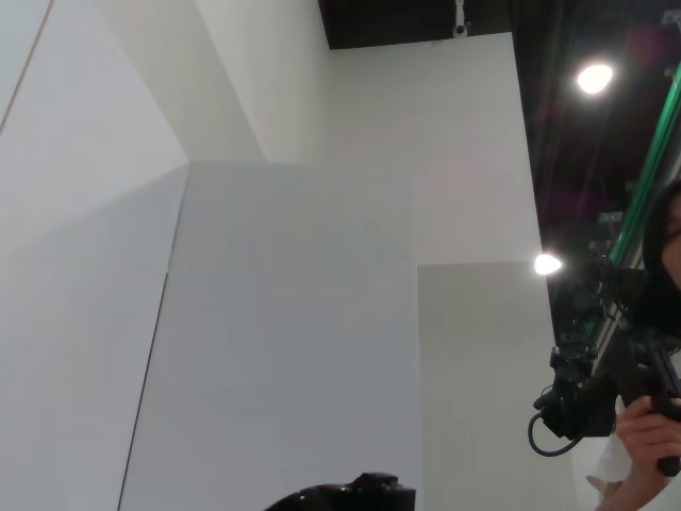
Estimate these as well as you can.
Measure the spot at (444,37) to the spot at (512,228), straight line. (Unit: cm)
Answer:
Estimated: 92.9 cm.
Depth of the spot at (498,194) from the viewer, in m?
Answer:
It's about 2.159 m away.
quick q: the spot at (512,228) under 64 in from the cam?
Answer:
No
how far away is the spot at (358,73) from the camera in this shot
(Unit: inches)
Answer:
Approximately 100.3 in.
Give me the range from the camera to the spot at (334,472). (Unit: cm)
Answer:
Close to 81.2 cm.
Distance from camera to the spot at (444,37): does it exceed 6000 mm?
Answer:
No
